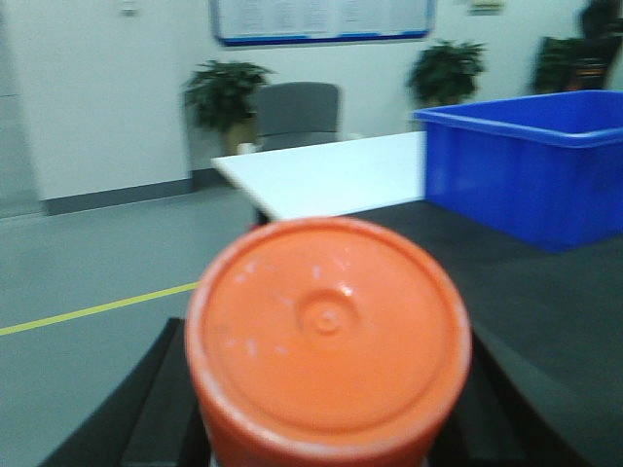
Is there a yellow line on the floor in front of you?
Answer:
Yes, on the left side.
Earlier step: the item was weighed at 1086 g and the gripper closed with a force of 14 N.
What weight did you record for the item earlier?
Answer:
1086 g
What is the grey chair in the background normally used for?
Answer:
It is used for sitting on.
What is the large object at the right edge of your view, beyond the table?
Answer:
A blue plastic bin
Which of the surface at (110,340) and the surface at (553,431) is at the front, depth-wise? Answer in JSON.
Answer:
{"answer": "surface at (553,431)"}
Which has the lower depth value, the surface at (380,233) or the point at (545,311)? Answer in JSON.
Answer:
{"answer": "surface at (380,233)"}
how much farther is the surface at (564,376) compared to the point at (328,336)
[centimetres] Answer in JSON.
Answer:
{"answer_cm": 39.4}
